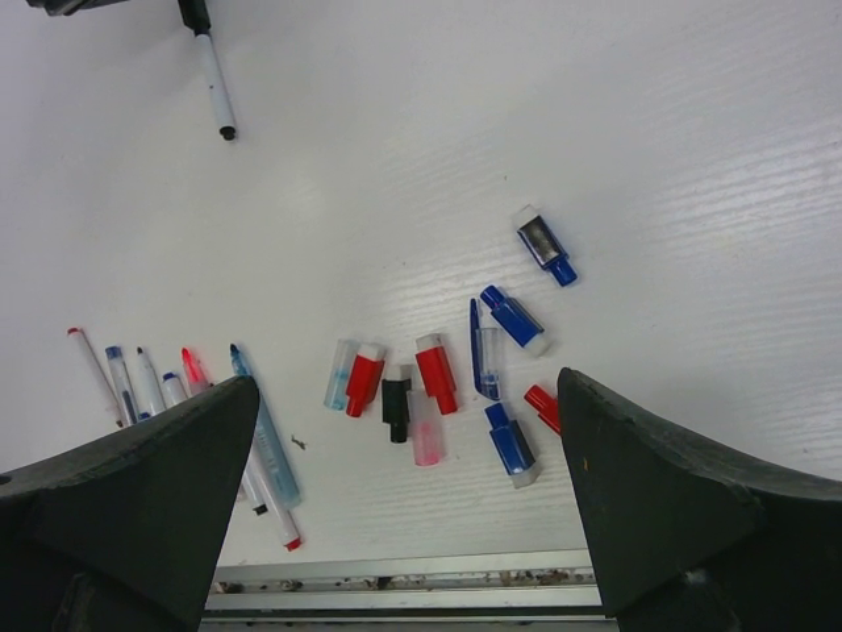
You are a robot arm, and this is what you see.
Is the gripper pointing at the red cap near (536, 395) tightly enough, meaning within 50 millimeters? No
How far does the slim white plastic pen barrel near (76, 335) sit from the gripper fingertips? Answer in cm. My estimate: 35.3 centimeters.
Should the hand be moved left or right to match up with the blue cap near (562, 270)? Right.
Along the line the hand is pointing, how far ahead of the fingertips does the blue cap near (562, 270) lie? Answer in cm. Roughly 8.6 centimeters ahead of the tips.
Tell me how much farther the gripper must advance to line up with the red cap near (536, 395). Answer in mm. The red cap near (536, 395) is 47 millimeters ahead.
